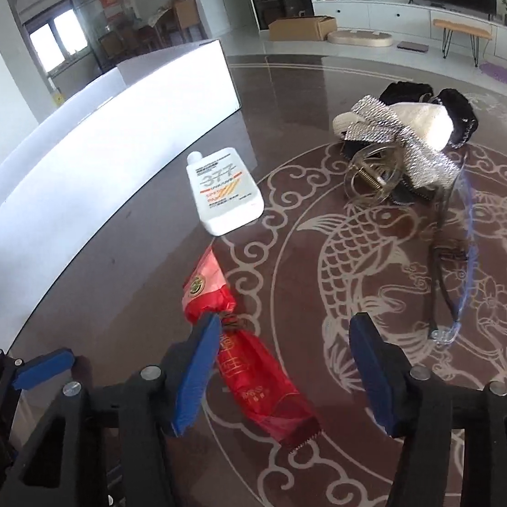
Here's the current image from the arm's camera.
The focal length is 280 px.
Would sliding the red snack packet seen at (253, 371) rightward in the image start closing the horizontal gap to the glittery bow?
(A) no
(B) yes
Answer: B
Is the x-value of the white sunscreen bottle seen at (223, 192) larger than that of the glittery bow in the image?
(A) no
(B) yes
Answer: A
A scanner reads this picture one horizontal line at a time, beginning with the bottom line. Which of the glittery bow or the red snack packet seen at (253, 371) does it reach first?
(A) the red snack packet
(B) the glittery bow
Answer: A
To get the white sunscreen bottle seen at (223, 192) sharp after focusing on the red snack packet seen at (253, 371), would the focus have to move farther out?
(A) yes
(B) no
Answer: A
